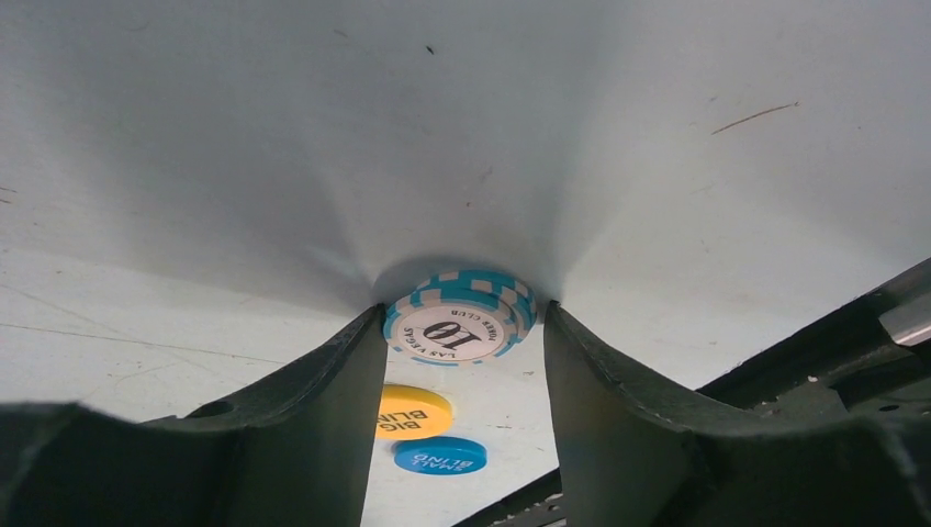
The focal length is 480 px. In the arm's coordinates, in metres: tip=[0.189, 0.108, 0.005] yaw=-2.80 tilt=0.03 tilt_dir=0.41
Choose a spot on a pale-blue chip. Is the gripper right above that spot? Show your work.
Pale-blue chip: at (459, 325)
Going straight down, the gripper lands at: (464, 317)
Error right in the image ≈ -0.002 m
Error up in the image ≈ 0.009 m
Image right, in the arm's axes = (cos(yaw), sin(yaw)) = (cos(-2.80), sin(-2.80)) = (-0.942, -0.335)
Image up, in the arm's axes = (-sin(yaw), cos(yaw)) = (0.335, -0.942)
Move = error right × image right + error up × image up = -0.002 × (-0.942, -0.335) + 0.009 × (0.335, -0.942) = (0.005, -0.008) m
New position = tip + move = (0.189, 0.108) + (0.005, -0.008) = (0.194, 0.100) m
Distance to move = √(0.005² + (-0.008)²) = 0.009 m
Lined up (within 0.02 m)? 0.009 < 0.02, so yes
